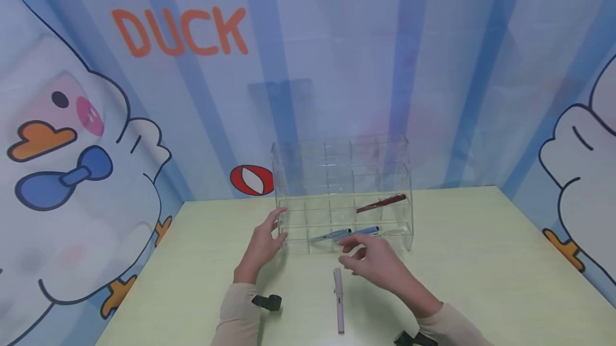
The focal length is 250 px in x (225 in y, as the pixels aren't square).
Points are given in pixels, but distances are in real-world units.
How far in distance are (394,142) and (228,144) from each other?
43.6cm

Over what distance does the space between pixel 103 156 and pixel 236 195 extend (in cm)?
37.9

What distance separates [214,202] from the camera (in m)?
0.817

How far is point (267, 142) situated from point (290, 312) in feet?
1.440

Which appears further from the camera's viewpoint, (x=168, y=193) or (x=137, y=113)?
(x=168, y=193)

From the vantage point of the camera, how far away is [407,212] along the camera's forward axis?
0.593m

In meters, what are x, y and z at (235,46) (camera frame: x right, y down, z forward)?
(-0.150, -0.285, 0.506)

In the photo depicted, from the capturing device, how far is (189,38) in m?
0.499

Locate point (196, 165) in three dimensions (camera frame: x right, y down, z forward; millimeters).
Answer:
(-331, -24, 735)

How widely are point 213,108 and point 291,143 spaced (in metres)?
0.212

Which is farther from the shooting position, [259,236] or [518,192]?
[518,192]

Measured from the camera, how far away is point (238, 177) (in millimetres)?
756

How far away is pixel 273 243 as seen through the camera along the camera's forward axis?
20.94 inches

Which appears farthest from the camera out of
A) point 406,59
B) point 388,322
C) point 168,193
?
point 168,193

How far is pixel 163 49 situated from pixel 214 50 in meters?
0.110

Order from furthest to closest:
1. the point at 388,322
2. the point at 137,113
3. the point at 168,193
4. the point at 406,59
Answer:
the point at 168,193, the point at 137,113, the point at 406,59, the point at 388,322

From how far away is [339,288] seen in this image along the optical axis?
0.538 metres

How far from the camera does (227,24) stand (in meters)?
0.482

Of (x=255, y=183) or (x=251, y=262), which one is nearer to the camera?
(x=251, y=262)

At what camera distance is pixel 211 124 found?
2.075 feet

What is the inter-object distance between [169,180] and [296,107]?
459 mm

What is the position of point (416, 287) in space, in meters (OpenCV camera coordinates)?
(0.159, 0.187, 0.368)

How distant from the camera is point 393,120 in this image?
624 mm
